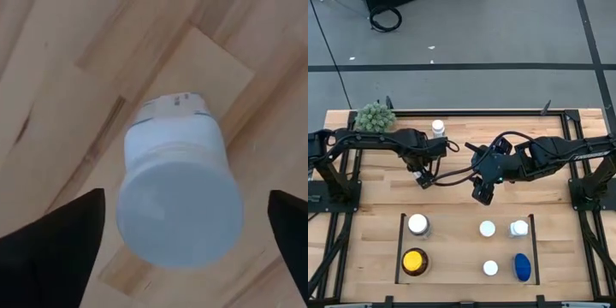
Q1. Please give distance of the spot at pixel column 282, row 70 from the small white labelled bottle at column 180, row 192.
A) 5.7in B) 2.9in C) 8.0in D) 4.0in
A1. D

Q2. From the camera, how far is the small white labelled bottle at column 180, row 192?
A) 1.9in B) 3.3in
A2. B

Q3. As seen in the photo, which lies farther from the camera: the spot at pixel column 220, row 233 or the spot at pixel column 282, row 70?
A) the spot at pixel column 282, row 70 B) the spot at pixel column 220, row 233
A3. A

